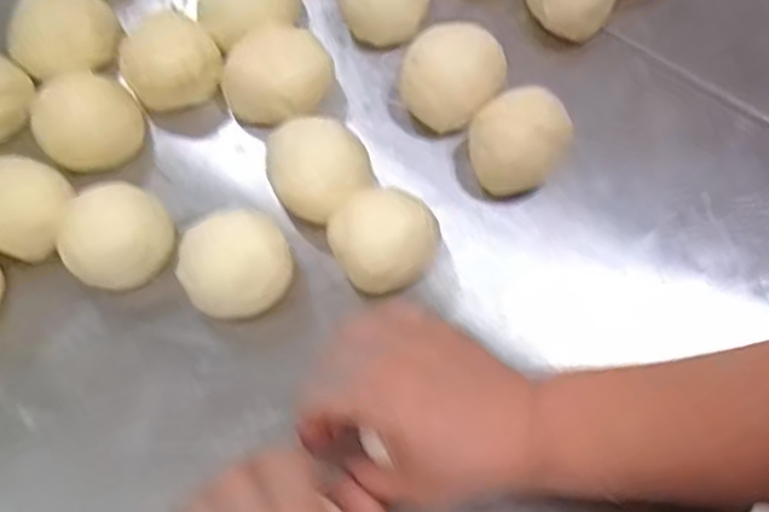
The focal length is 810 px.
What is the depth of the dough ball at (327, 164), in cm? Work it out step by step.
Edges: (282, 123), (345, 199)
True size ≈ 5.8 cm
Size in the image = √((345 − 282)² + (199 − 123)²) = 99 px
Distance = focal length × true size ÷ size in the image = 810 × 5.8 ÷ 99 = 47.5 cm
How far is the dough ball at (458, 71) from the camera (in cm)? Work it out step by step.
Edges: (450, 22), (450, 134)
True size ≈ 6.8 cm
Size in the image = 134 − 22 = 112 px
Distance = focal length × true size ÷ size in the image = 810 × 6.8 ÷ 112 = 49.2 cm
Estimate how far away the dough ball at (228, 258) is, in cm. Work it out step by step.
Edges: (175, 265), (295, 265)
True size ≈ 6.7 cm
Size in the image = 295 − 175 = 120 px
Distance = focal length × true size ÷ size in the image = 810 × 6.7 ÷ 120 = 45.2 cm
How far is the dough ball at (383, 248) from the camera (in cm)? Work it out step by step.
Edges: (326, 240), (440, 240)
True size ≈ 6.4 cm
Size in the image = 440 − 326 = 114 px
Distance = focal length × true size ÷ size in the image = 810 × 6.4 ÷ 114 = 45.5 cm
